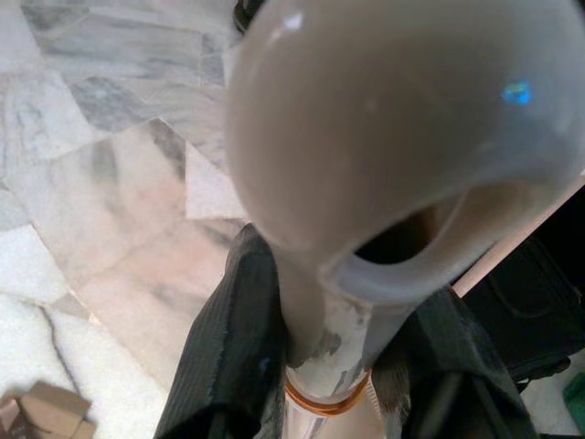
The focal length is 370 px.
> how far is the point at column 39, row 293 from the point at column 427, row 29 in real life
(in inches)
34.4 inches
> Looking at this photo, what's the depth of the point at column 427, row 29 in inches?
1.8 inches
> distance from camera to the point at column 56, row 402 in inches?
25.0 inches
